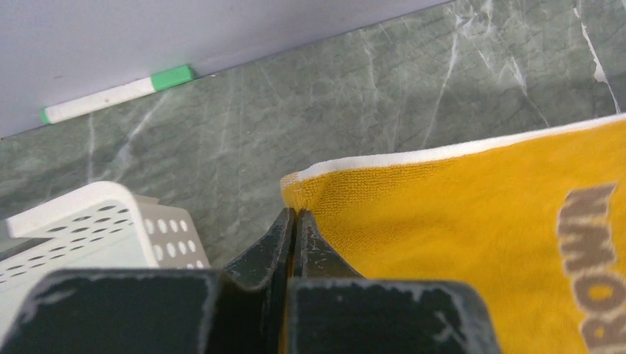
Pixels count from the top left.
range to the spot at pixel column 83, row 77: 23 cm
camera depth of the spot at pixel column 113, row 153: 25 cm
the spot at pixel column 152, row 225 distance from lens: 17 cm
